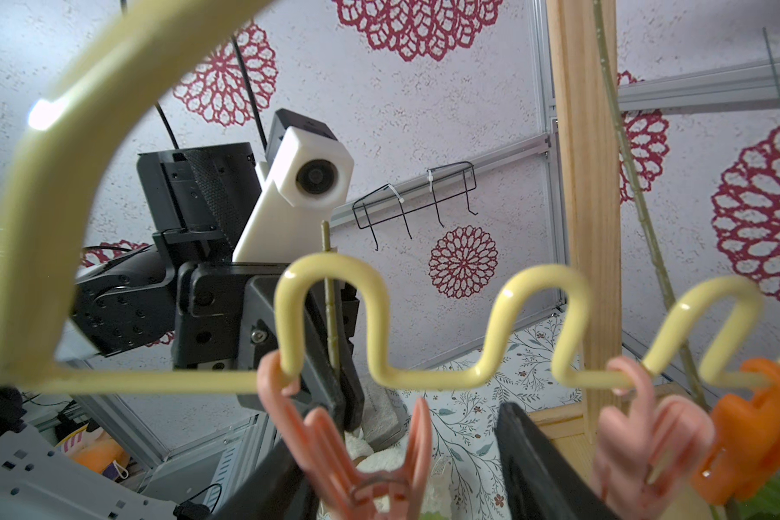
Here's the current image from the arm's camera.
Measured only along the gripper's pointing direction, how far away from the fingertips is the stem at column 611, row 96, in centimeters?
22.5

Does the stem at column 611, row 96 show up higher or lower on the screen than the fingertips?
higher

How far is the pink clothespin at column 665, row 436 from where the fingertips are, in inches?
3.4

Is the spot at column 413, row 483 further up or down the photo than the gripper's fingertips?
down

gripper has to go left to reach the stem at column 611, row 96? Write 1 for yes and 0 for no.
0

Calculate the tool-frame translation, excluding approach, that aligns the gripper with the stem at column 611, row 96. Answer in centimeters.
17.2 to the right; 9.0 up

